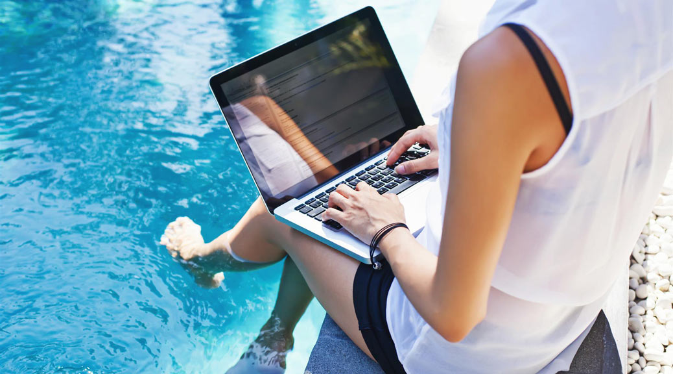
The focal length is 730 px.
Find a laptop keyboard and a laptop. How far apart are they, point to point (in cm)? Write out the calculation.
Laptop keyboard: pixel (373, 179), depth ≈ 111.3 cm
Laptop: pixel (325, 124), depth ≈ 113.4 cm
Difference across the image ≈ 11.3 cm
Depth difference = 113.4 - 111.3 = 2.1 cm
Total distance = sqrt(difference across the image^2 + depth difference^2) = sqrt(11.3^2 + 2.1^2) = 11.5 cm
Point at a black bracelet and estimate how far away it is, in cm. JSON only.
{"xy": [378, 239], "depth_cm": 92.4}
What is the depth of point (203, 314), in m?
1.445
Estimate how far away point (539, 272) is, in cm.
78.2
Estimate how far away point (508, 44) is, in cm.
65.1
